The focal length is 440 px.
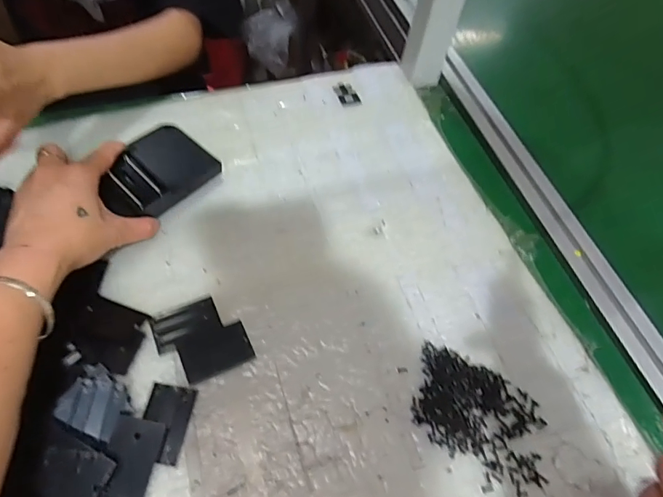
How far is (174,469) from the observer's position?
0.306 meters

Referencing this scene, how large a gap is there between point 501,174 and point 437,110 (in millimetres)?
118

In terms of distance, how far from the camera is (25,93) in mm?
364

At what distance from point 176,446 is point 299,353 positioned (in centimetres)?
11.5

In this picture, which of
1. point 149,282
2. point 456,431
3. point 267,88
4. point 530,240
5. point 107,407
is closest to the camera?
point 107,407

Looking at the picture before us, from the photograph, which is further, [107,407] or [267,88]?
[267,88]

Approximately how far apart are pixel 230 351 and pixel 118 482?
11.6 centimetres

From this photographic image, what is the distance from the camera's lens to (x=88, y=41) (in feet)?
1.385

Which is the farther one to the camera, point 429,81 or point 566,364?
point 429,81

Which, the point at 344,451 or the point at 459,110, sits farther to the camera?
the point at 459,110

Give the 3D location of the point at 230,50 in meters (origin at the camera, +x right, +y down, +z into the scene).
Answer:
(-0.331, -0.649, 1.434)

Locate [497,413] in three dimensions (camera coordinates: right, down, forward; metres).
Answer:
(0.129, 0.128, 0.355)

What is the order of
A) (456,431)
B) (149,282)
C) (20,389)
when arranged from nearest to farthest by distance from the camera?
1. (20,389)
2. (456,431)
3. (149,282)

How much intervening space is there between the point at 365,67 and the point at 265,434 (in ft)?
1.533

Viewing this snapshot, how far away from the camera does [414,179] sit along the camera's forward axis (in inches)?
19.02

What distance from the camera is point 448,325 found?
39.2 centimetres

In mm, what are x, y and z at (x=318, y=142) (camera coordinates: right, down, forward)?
(-16, -121, 501)

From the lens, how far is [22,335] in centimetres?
25.9

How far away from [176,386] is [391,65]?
1.575 feet

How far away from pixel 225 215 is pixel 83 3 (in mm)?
441

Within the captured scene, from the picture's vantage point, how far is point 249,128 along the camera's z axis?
499 millimetres

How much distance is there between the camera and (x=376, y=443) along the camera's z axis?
1.097 ft

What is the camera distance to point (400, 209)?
458mm
